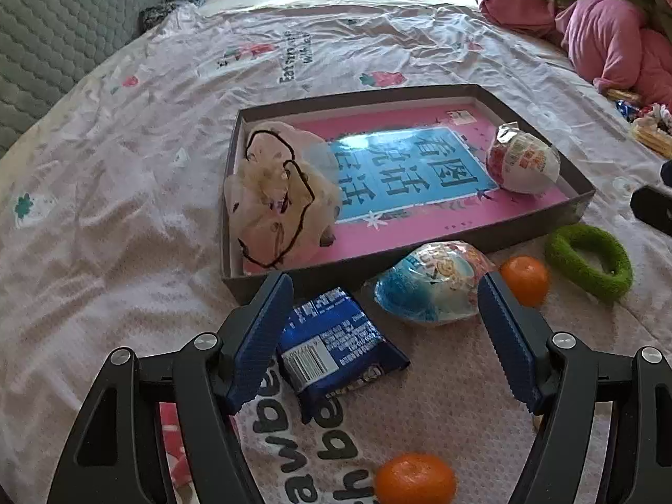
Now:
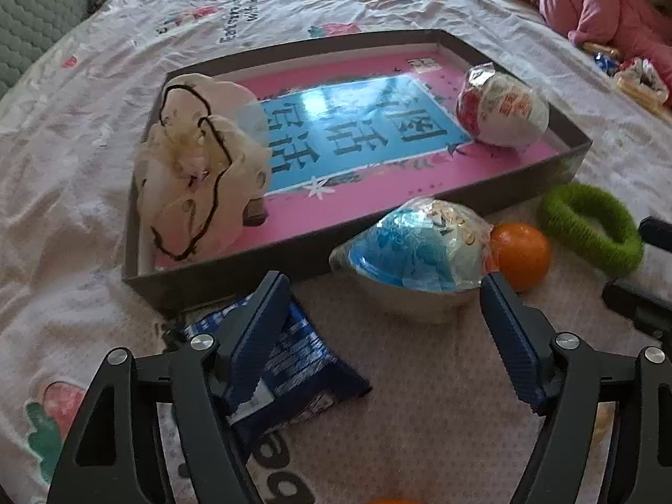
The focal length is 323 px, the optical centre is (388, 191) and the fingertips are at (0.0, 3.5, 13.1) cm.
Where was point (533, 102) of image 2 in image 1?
[547, 158]
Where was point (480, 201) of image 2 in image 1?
[499, 237]
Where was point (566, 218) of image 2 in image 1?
[565, 253]
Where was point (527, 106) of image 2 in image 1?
[542, 161]
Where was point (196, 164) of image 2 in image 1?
[273, 193]
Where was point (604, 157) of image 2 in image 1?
[611, 201]
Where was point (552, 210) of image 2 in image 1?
[555, 246]
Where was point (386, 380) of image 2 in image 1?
[421, 361]
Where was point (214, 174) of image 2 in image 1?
[298, 204]
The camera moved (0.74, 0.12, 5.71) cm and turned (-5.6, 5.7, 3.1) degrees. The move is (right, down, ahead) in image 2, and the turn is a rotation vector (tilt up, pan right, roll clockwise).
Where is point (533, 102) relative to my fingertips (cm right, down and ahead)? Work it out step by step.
In image 1: (547, 158)
Lens distortion: too large to triangulate
Depth by eye ~ 19.9 cm
Right of the camera ~ 9.9 cm
Down from the camera ~ -6.1 cm
From the fingertips = (right, down, depth) - fingertips = (9.9, -6.1, 19.9) - (0.0, 3.5, 13.1) = (9.9, -9.6, 6.8) cm
Would closing now pinch that exact spot? no
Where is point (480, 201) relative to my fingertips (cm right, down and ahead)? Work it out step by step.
In image 1: (499, 237)
Lens distortion: too large to triangulate
Depth by eye ~ 17.7 cm
Right of the camera ~ 5.2 cm
Down from the camera ~ 0.6 cm
From the fingertips = (right, down, depth) - fingertips = (5.2, 0.6, 17.7) - (0.0, 3.5, 13.1) = (5.2, -2.9, 4.6) cm
Would closing now pinch that exact spot? no
